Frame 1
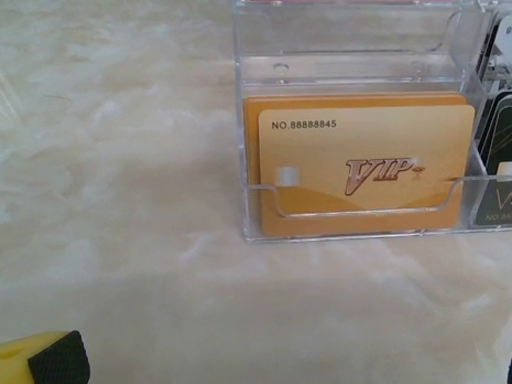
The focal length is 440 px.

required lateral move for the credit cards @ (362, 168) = Right.
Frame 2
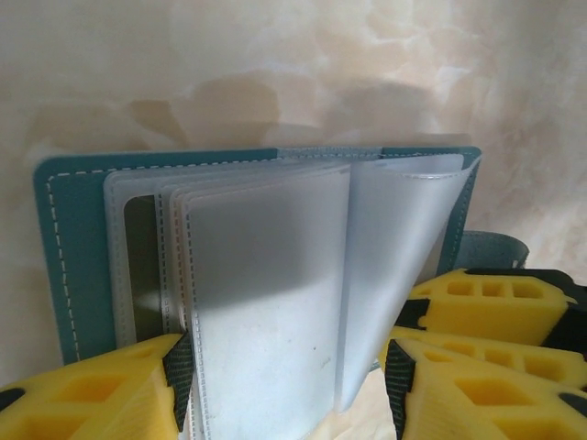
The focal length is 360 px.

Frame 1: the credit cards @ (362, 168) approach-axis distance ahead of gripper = 9.4 centimeters.
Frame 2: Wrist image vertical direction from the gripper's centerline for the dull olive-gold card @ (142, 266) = Up.
